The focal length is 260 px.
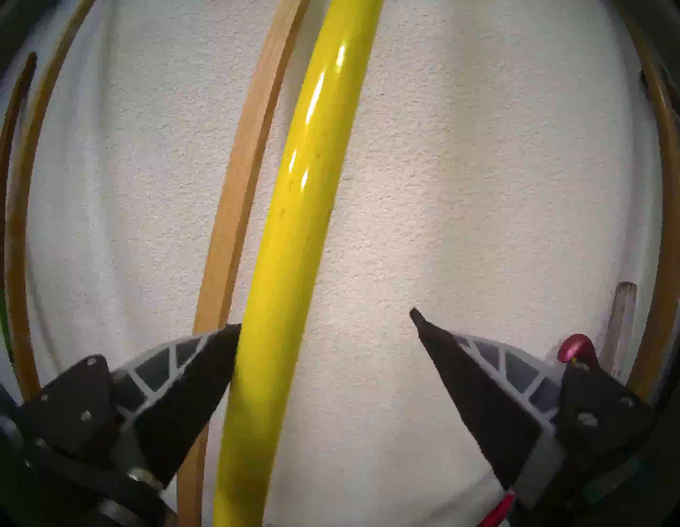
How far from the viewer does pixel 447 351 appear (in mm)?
88

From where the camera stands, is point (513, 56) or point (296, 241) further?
point (513, 56)

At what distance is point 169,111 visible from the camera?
0.235 meters

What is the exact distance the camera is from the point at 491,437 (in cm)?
6.5

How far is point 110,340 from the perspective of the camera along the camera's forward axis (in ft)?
0.933

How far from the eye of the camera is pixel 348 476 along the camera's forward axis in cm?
29.5

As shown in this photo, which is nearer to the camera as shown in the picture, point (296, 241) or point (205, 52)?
point (296, 241)

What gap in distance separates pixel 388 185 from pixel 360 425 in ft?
0.873

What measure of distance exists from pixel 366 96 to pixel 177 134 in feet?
0.621

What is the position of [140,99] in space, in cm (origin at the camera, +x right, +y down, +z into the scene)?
(-21.2, -17.1, 23.5)

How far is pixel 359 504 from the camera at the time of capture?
0.302 metres

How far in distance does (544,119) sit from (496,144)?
0.219 feet

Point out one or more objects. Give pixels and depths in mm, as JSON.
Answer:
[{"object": "short slat", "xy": [235, 221], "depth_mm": 191}, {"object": "yellow-handled broom", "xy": [294, 221], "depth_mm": 80}]

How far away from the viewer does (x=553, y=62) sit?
210mm

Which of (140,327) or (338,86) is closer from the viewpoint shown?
(338,86)

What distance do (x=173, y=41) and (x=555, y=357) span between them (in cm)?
54.7

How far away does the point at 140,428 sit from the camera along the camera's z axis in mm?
51

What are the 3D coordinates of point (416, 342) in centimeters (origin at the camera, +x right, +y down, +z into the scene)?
(8.2, 8.6, 25.9)
